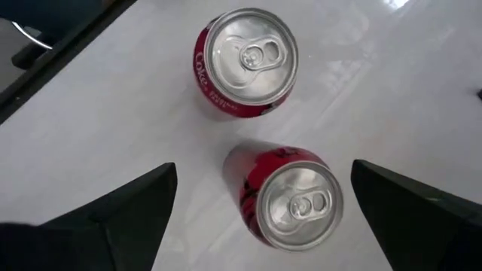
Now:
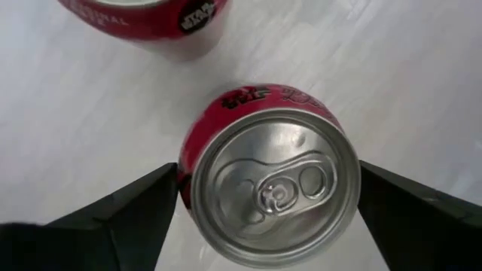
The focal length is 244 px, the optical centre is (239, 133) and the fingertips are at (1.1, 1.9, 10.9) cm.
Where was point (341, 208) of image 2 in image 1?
[333, 221]
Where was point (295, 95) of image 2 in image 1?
[311, 154]
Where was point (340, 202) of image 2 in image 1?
[332, 217]
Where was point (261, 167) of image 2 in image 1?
[294, 190]
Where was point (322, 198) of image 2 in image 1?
[324, 213]
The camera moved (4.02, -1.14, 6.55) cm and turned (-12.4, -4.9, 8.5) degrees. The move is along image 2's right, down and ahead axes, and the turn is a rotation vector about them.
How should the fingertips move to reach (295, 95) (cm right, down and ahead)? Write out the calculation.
In image 1: (311, 154)
Lens distortion: small
Without the rotation = (311, 154) rotated by (12.4, 4.9, -8.5) degrees = (334, 88)
Parallax in x = 334 - 295 = 39 px
Pixels from centre = 334 - 239 = 95 px
Depth = (focal length * move right - pixels from centre * move ahead) / parallax = (244 * 4.02 - 95 * 6.55) / 39 = (980.88 - 622.25) / 39 = 358.63 / 39 = 9.2 cm
Right of the camera = (x - centre x) * depth / focal length = (295 - 239) * 9.2 / 244 = 2.1 cm
Down from the camera = (y - centre y) * depth / focal length = (95 - 133) * 9.2 / 244 = -1.4 cm
Offset = (right, down, depth) - fingertips = (2.1, -1.4, 9.2) - (1.1, 1.9, 10.9) = (1.0, -3.3, -1.7) cm
Between the fingers? no
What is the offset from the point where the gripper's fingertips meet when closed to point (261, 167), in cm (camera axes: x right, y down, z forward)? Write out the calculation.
In image 1: (294, 190)
Lens distortion: small
Without the rotation = (294, 190) rotated by (12.4, 4.9, -8.5) degrees = (319, 127)
Parallax in x = 319 - 261 = 58 px
Pixels from centre = 319 - 239 = 80 px
Depth = (focal length * move right - pixels from centre * move ahead) / parallax = (244 * 4.02 - 80 * 6.55) / 58 = (980.88 - 524) / 58 = 456.88 / 58 = 7.9 cm
Right of the camera = (x - centre x) * depth / focal length = (261 - 239) * 7.9 / 244 = 0.7 cm
Down from the camera = (y - centre y) * depth / focal length = (167 - 133) * 7.9 / 244 = 1.1 cm
Offset = (right, down, depth) - fingertips = (0.7, 1.1, 7.9) - (1.1, 1.9, 10.9) = (-0.4, -0.8, -3.0) cm
Between the fingers? maybe
